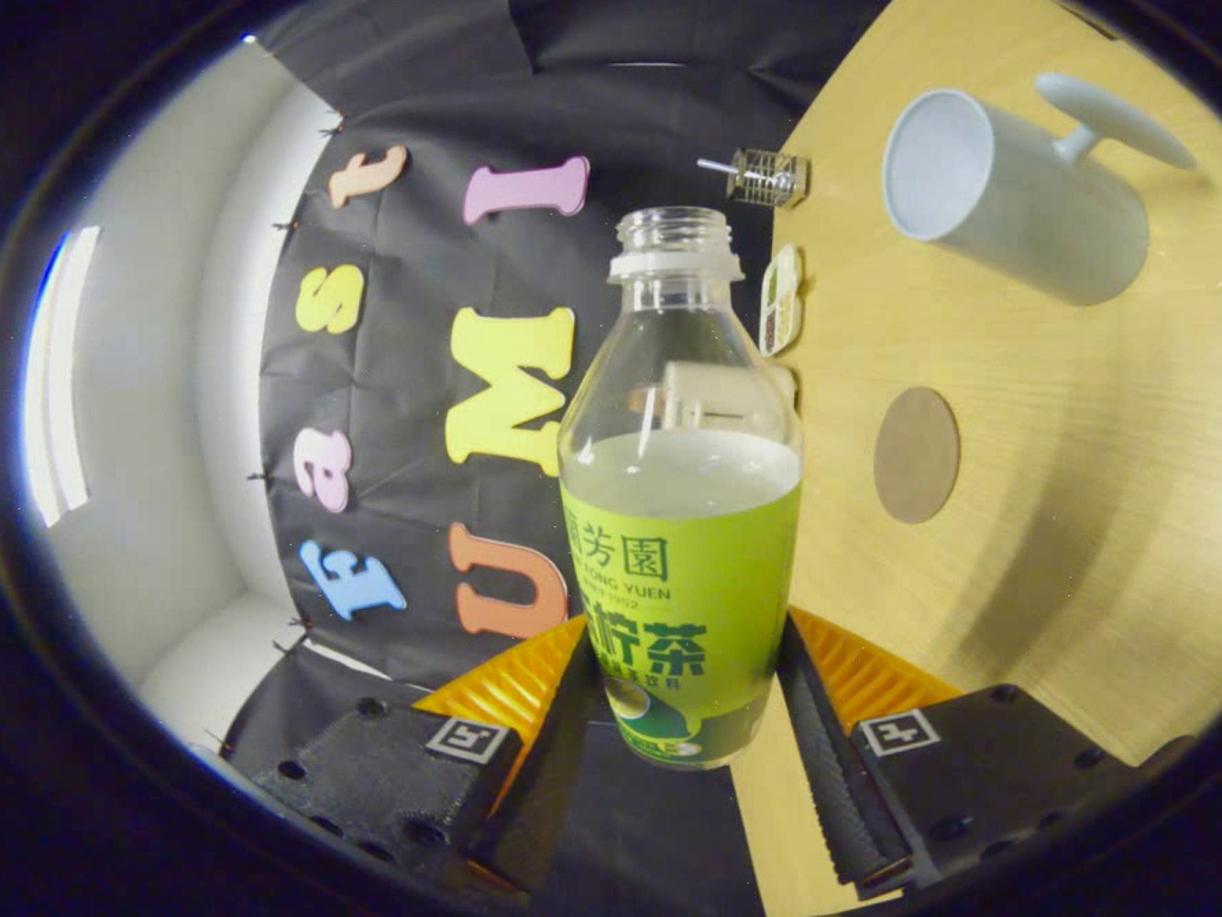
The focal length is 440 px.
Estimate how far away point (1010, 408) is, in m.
0.212
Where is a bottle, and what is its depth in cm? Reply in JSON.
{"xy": [681, 427], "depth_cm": 9.4}
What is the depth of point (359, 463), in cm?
84.5
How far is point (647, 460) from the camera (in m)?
0.093
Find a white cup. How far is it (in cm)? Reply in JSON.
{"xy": [999, 190], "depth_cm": 9.5}
